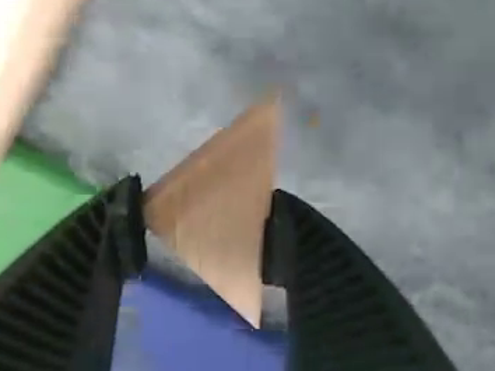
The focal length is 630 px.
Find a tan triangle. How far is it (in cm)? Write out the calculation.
Pixel: (221, 191)
Edges: (144, 197), (269, 211)
Size in pixels = sqrt((269 - 144)^2 + (211 - 197)^2) = 126 px
Physical size: about 2.4 cm
Distance = focal length * physical size / size in pixels = 630 * 2.4 / 126 = 12.0 cm
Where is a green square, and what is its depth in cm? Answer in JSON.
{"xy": [20, 205], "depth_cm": 15.3}
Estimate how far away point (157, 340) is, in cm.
17.1
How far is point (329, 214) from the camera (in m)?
0.164
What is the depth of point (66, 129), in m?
0.155
